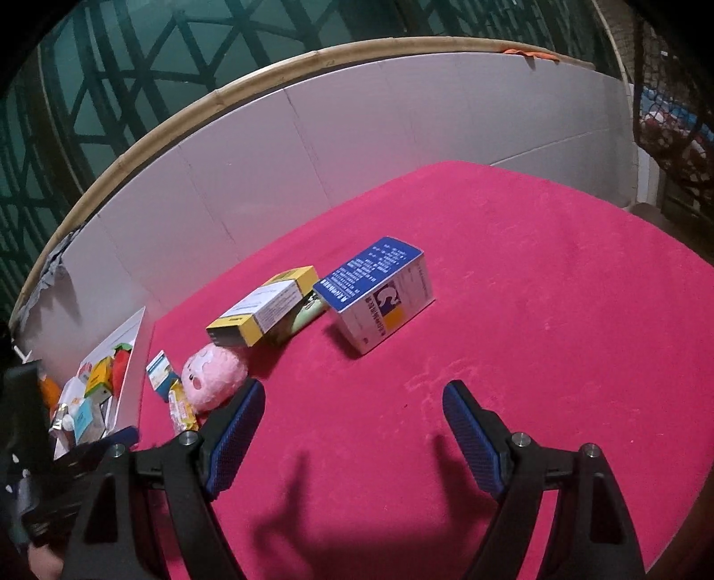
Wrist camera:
### So which is further, the surface at (x=245, y=176) or the surface at (x=413, y=300)? Use a full sentence.
Comparing how far the surface at (x=245, y=176) and the surface at (x=413, y=300) are from the camera, the farther is the surface at (x=245, y=176).

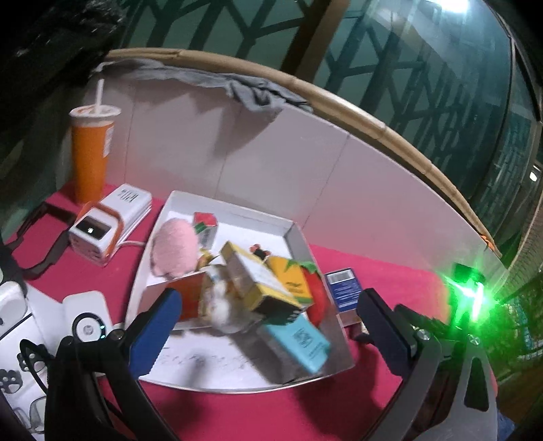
### So which is further, the surface at (x=139, y=262) or the surface at (x=353, y=278)? Use a full sentence.
Comparing how far the surface at (x=139, y=262) and the surface at (x=353, y=278) are from the camera, the farther is the surface at (x=353, y=278).

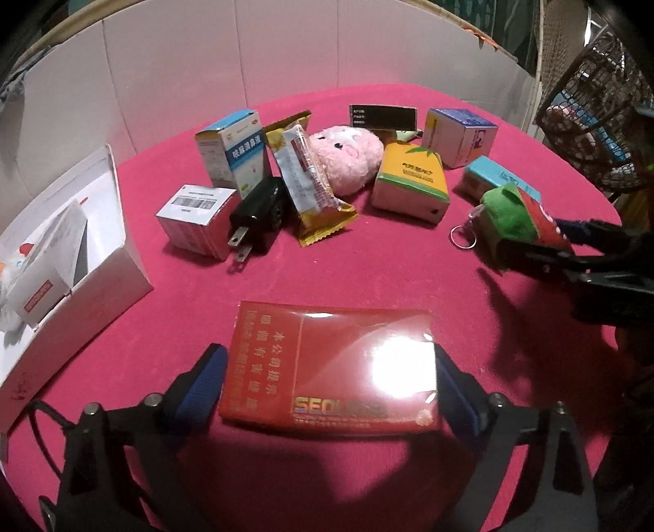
### So which is further, the surface at (x=191, y=406) or the surface at (x=175, y=287)? Use a full sentence.
Comparing how far the surface at (x=191, y=406) and the surface at (x=175, y=287) are from the camera, the farther is the surface at (x=175, y=287).

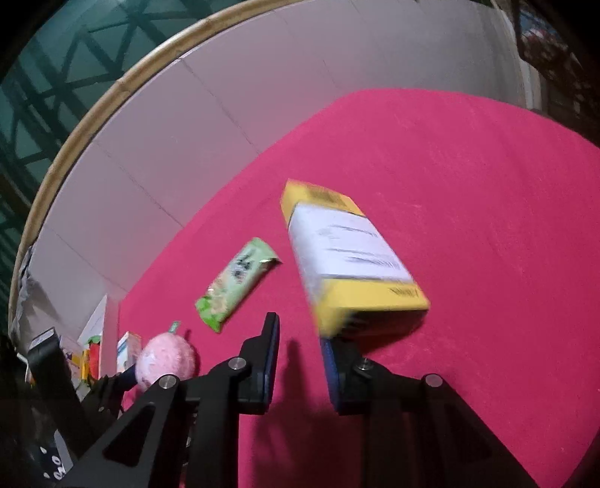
### So which is further, the surface at (x=386, y=184) or the surface at (x=467, y=241)? Use a full sentence.
Comparing how far the surface at (x=386, y=184) and the surface at (x=467, y=241) are from the camera, the farther is the surface at (x=386, y=184).

